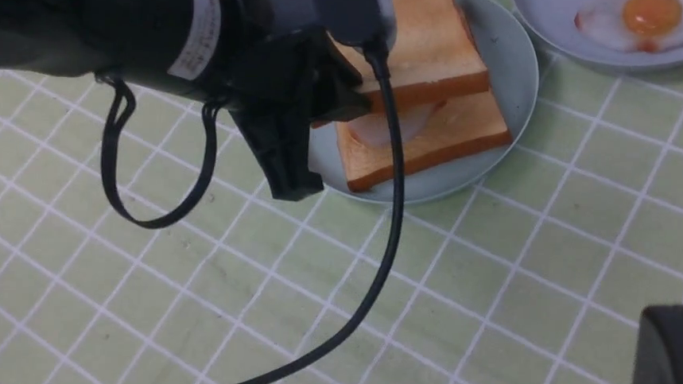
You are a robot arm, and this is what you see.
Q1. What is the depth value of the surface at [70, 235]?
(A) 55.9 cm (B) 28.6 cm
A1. (A)

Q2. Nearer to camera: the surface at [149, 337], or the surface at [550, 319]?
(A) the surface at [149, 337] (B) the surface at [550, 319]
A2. (B)

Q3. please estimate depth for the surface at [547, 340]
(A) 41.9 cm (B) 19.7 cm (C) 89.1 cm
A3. (A)

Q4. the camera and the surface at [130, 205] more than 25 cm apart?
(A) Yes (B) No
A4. (A)

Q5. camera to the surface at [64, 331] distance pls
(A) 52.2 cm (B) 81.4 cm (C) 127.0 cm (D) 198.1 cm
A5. (A)

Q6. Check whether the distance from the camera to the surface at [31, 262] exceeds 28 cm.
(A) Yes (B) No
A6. (A)

